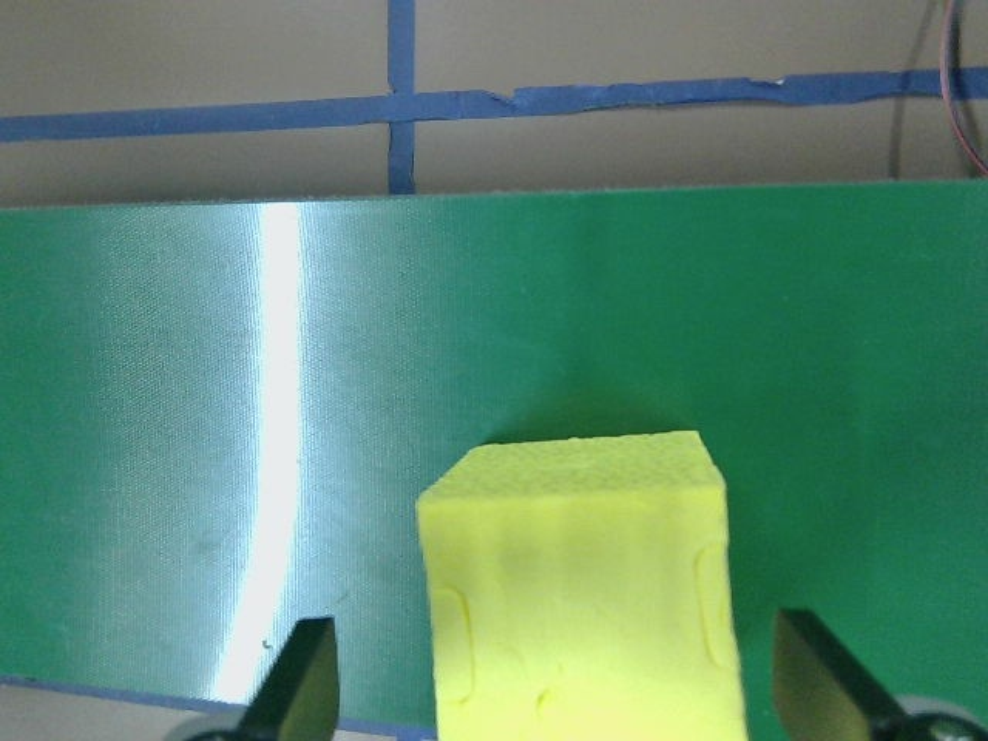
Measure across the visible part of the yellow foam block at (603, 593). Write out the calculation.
Actual span ≈ 5.8 cm
Edge pixels: (430, 607), (729, 584)
Apparent span = sqrt((729 - 430)^2 + (607 - 584)^2) = 300 px
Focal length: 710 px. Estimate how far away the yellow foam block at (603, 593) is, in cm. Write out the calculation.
Depth = focal length * actual span / apparent span = 710 * 5.8 / 300 = 13.7 cm
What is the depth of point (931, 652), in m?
0.179
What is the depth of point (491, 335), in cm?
19.2
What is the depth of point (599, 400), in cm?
18.9
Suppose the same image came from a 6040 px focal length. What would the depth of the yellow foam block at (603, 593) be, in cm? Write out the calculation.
Depth = focal length * actual span / apparent span = 6040 * 5.8 / 300 = 116.8 cm
